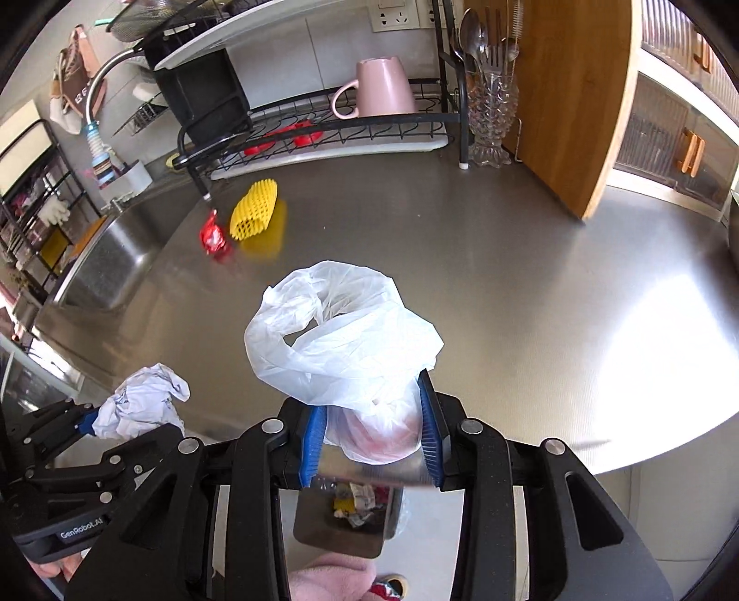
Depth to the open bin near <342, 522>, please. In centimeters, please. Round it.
Estimated at 57 centimeters.
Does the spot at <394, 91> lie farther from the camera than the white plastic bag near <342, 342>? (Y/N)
Y.
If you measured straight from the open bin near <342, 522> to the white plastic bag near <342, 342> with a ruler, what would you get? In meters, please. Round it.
Best guess: 0.73 meters.
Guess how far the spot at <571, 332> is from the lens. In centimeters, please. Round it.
17 centimeters, roughly.
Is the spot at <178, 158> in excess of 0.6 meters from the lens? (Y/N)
N.
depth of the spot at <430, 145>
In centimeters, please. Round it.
The spot at <430, 145> sits about 30 centimeters away.
